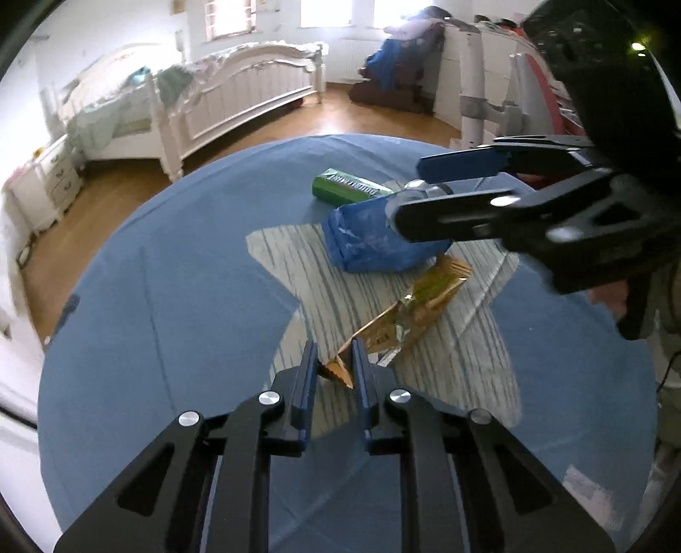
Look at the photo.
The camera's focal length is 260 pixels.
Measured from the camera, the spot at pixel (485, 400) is 4.5 inches away.
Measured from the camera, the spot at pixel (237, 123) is 57.6 inches away.
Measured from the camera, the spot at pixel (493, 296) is 6.1 inches away.
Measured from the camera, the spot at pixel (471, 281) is 6.4 inches away.
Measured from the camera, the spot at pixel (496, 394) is 4.6 inches away.
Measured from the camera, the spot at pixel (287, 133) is 66.8 inches away.
